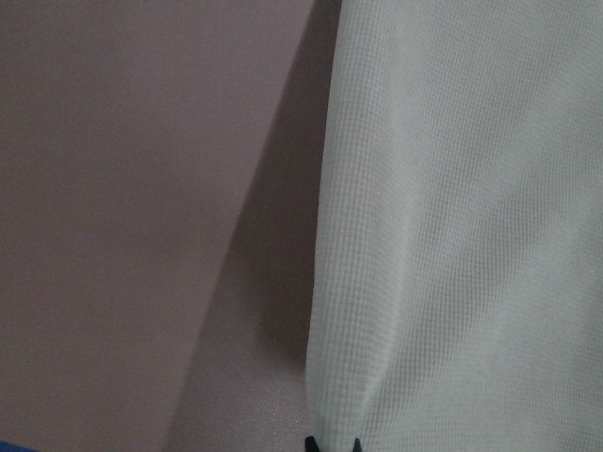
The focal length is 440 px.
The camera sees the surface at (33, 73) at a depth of 7.4 inches.
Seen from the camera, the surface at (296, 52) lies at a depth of 8.3 inches.
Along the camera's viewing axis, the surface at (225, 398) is 8.1 inches out.
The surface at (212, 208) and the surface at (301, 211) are 1.7 inches apart.
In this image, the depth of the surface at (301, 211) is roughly 8.3 inches.
